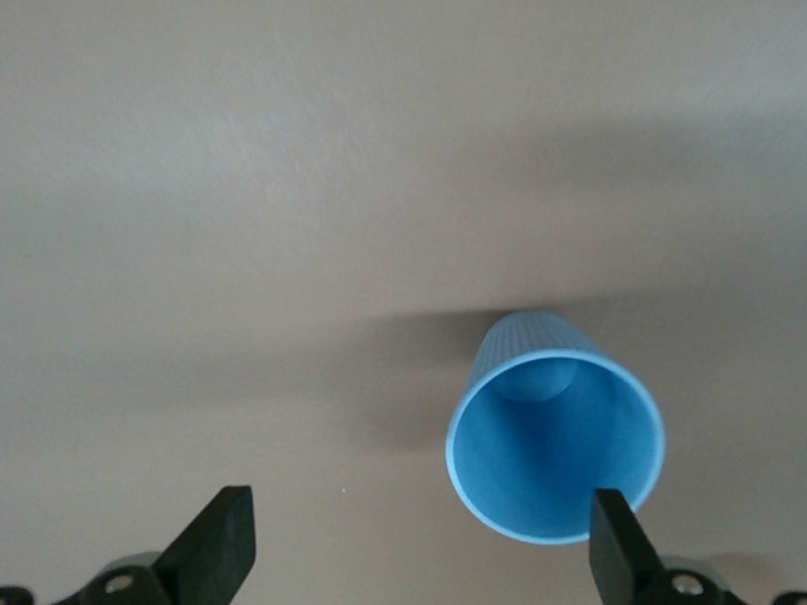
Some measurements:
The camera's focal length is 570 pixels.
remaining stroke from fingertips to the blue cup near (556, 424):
13.2cm
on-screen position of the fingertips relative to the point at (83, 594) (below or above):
Above
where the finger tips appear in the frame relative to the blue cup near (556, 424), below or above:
Below
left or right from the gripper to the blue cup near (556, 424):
Right
